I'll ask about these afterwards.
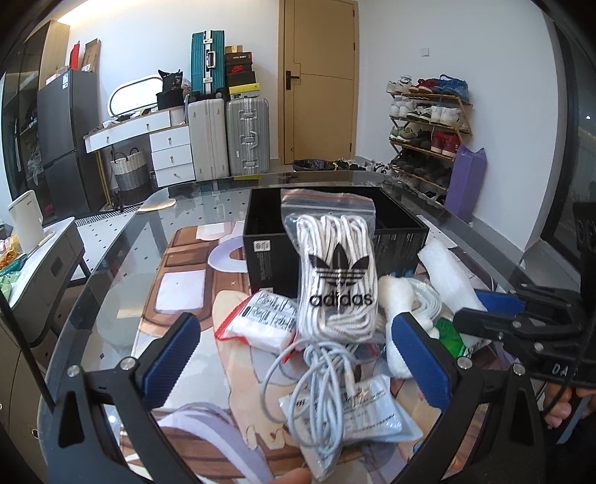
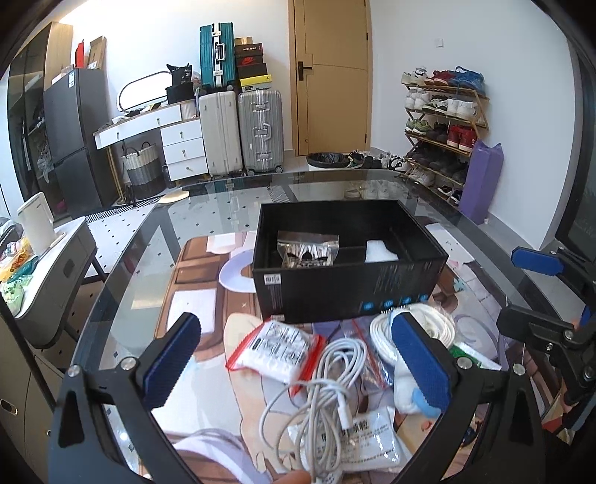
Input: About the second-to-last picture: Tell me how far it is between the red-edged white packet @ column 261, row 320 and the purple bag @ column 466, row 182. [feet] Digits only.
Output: 4.9
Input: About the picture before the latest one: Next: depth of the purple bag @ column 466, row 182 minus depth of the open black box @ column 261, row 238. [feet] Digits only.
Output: 3.0
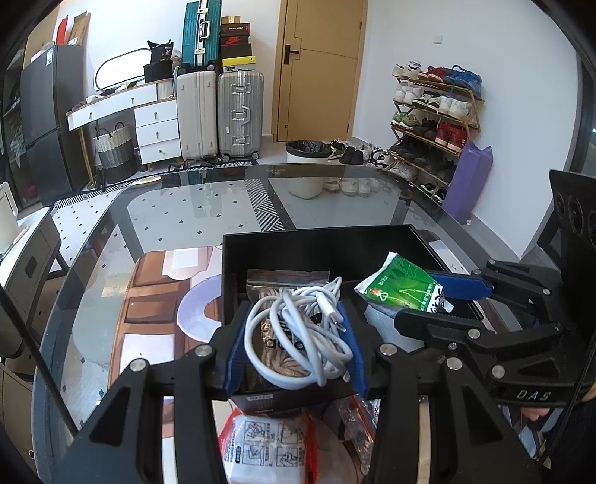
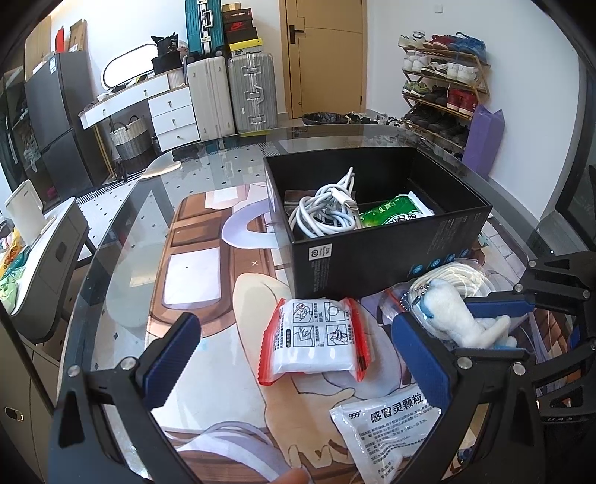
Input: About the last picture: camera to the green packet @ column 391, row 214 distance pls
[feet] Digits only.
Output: 0.7
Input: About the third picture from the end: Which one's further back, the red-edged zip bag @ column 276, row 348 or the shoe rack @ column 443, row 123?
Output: shoe rack
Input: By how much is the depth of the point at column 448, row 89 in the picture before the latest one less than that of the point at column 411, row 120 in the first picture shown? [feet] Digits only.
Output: 1.3
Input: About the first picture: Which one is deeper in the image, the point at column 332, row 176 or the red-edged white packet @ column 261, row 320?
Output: point at column 332, row 176
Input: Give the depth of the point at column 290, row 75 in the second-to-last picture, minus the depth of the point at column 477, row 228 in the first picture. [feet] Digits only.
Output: 1.7
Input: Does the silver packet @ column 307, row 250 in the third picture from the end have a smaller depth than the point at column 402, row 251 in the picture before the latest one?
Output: nope
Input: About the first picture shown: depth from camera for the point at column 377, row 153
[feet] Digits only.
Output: 7.3
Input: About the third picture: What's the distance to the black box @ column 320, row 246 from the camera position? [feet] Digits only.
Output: 0.6
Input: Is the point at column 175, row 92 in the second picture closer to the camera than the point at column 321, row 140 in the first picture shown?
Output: yep
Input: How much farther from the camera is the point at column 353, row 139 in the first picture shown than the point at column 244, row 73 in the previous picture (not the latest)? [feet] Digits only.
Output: 4.0
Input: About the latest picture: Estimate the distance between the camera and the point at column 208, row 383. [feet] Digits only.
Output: 0.4
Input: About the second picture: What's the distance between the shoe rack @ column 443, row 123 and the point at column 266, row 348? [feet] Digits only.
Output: 6.1
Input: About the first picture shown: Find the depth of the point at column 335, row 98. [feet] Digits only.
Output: 7.0
